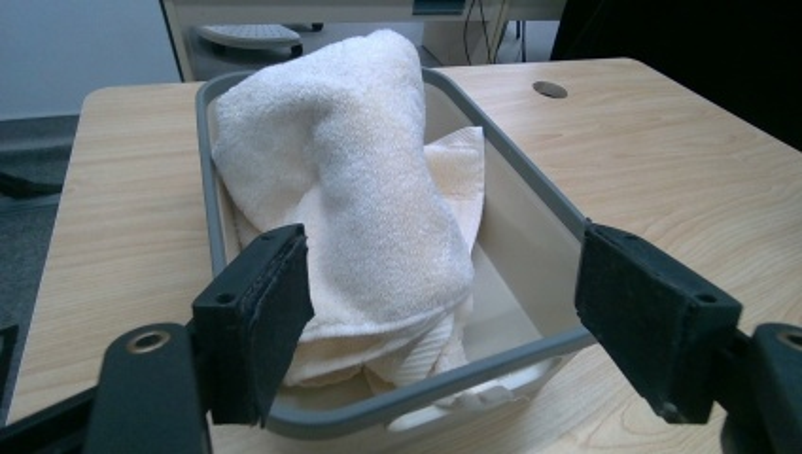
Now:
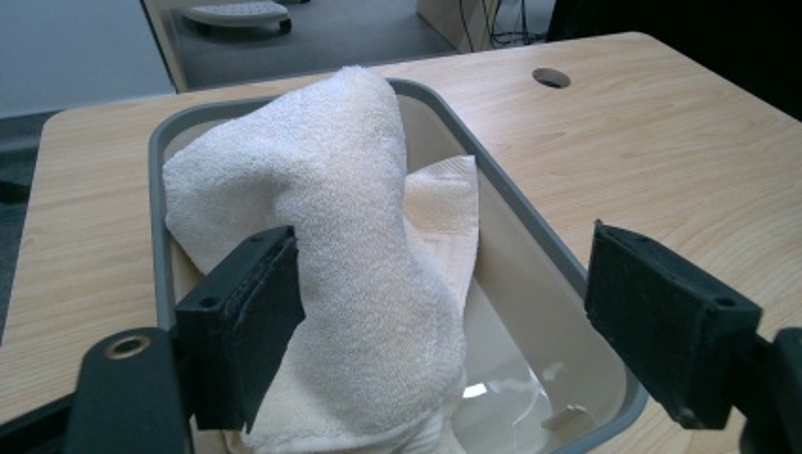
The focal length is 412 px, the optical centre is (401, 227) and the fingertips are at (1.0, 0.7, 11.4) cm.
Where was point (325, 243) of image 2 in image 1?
[360, 157]
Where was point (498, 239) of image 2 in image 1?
[502, 203]
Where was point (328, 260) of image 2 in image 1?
[361, 170]
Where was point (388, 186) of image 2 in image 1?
[413, 120]
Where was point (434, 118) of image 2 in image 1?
[446, 100]
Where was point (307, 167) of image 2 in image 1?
[348, 94]
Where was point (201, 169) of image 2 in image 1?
[253, 99]
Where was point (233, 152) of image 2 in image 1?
[283, 83]
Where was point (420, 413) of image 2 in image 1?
[435, 307]
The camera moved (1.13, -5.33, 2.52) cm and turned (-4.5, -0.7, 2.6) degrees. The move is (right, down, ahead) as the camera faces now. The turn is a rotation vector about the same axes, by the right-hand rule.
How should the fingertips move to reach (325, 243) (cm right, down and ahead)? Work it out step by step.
Same point in image 1: (360, 157)
Lens distortion: small
With the camera's turn undone = (360, 157) rotated by (4.5, 0.7, -2.6) degrees = (361, 125)
Shift in y = 125 − 243 = -118 px
Pixels from centre = 125 − 227 = -102 px
Depth = (focal length × move down − pixels from centre × move ahead) ÷ shift = (412 × (-5.33) − (-102) × 2.52) ÷ (-118) = (-2195.96 − (-257.04)) ÷ (-118) = -1938.92 ÷ (-118) = 16.4 cm
Right of the camera = (x − centre x) × depth ÷ focal length = (325 − 401) × 16.4 ÷ 412 = -3.0 cm
Down from the camera = (y − centre y) × depth ÷ focal length = (243 − 227) × 16.4 ÷ 412 = 0.6 cm
Offset = (right, down, depth) − fingertips = (-3.0, 0.6, 16.4) − (1.0, 0.7, 11.4) = (-4.0, -0.1, 5.0) cm
Between the fingers? no
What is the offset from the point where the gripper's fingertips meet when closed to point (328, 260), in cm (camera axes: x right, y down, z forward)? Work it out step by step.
Same point in image 1: (361, 170)
Lens distortion: small
With the camera's turn undone = (361, 170) rotated by (4.5, 0.7, -2.6) degrees = (362, 138)
Shift in y = 138 − 260 = -122 px
Pixels from centre = 138 − 227 = -89 px
Depth = (focal length × move down − pixels from centre × move ahead) ÷ shift = (412 × (-5.33) − (-89) × 2.52) ÷ (-122) = (-2195.96 − (-224.28)) ÷ (-122) = -1971.68 ÷ (-122) = 16.2 cm
Right of the camera = (x − centre x) × depth ÷ focal length = (328 − 401) × 16.2 ÷ 412 = -2.9 cm
Down from the camera = (y − centre y) × depth ÷ focal length = (260 − 227) × 16.2 ÷ 412 = 1.3 cm
Offset = (right, down, depth) − fingertips = (-2.9, 1.3, 16.2) − (1.0, 0.7, 11.4) = (-3.9, 0.6, 4.8) cm
Between the fingers? no
